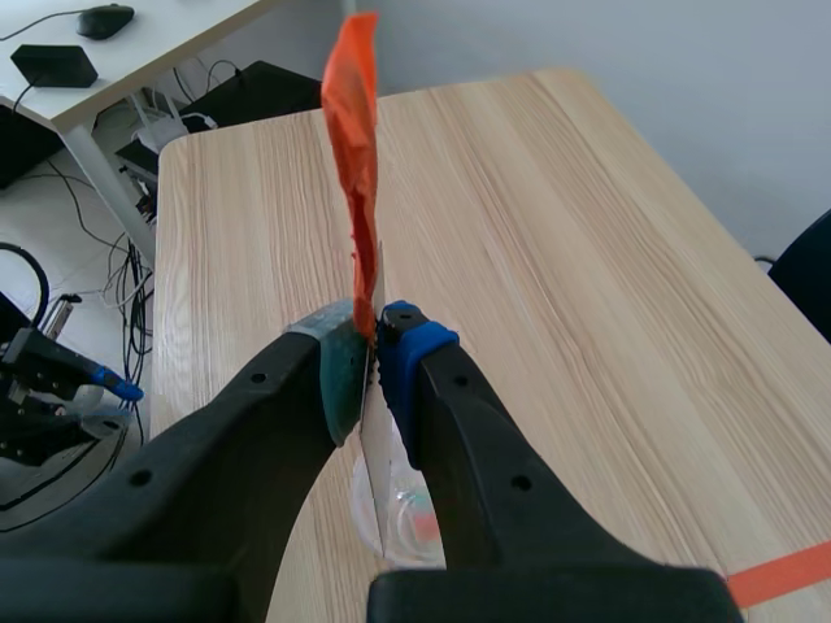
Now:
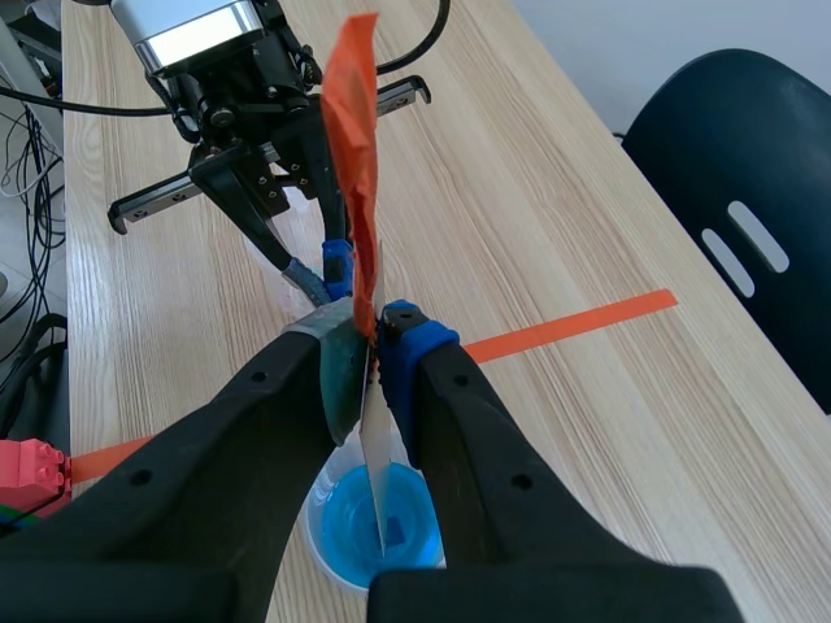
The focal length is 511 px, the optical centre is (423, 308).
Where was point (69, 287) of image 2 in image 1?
hidden
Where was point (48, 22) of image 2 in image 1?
[150, 147]
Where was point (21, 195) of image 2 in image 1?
[119, 306]
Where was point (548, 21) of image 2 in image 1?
[654, 113]
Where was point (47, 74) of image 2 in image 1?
[147, 193]
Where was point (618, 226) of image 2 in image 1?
[806, 420]
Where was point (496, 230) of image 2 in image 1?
[645, 429]
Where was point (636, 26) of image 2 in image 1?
[764, 116]
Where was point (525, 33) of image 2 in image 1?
[647, 153]
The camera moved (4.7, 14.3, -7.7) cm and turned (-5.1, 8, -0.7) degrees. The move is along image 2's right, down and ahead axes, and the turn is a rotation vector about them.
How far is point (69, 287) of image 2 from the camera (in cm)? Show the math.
In image 1: hidden, so can't triangulate
Estimated depth ~ 45.1 cm
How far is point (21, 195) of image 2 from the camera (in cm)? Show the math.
In image 1: (119, 306)
Lens distortion: too large to triangulate
Estimated depth ~ 119.2 cm
